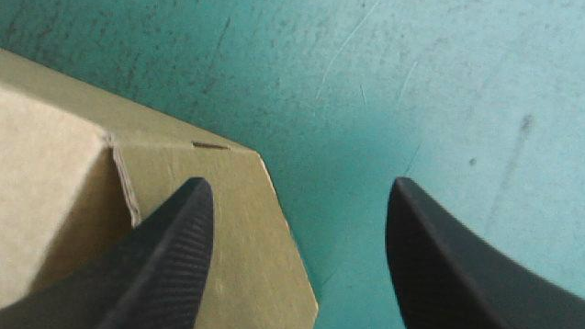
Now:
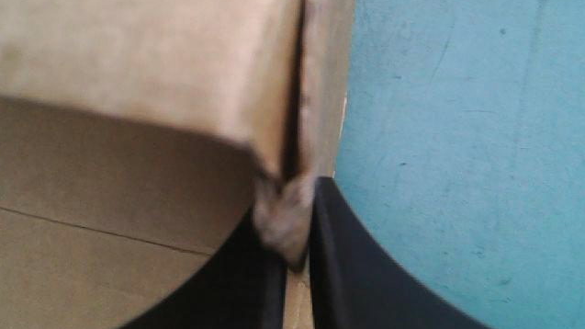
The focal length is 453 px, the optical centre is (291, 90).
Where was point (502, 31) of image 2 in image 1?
[473, 161]
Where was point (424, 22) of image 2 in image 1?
[387, 141]
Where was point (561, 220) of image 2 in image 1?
out of view
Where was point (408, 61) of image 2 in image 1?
[365, 181]
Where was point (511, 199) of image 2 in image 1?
out of view
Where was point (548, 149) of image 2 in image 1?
hidden
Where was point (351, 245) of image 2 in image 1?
on the gripper
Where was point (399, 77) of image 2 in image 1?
[354, 197]
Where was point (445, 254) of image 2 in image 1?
out of view
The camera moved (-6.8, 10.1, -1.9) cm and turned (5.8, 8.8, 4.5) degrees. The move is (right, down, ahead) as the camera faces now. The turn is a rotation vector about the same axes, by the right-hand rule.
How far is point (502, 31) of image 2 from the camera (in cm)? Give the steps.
In image 1: (473, 161)
Lens distortion: small
Corrected for the turn = (473, 161) rotated by (-5.8, -8.8, -4.5) degrees = (405, 193)
Disparity in y = 193 - 31 = 162 px
Pixels from centre = 193 - 90 = 103 px
Depth = (focal length · move down - pixels from centre · move ahead) / disparity = (453 · 10.1 - 103 · (-1.9)) / 162 = (4575.3 - (-195.7)) / 162 = 4771 / 162 = 29.5 cm
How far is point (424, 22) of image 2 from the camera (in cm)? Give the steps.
In image 1: (387, 141)
Lens distortion: small
Corrected for the turn = (387, 141) rotated by (-5.8, -8.8, -4.5) degrees = (322, 182)
Disparity in y = 182 - 22 = 160 px
Pixels from centre = 182 - 90 = 92 px
Depth = (focal length · move down - pixels from centre · move ahead) / disparity = (453 · 10.1 - 92 · (-1.9)) / 160 = (4575.3 - (-174.8)) / 160 = 4750.1 / 160 = 29.7 cm
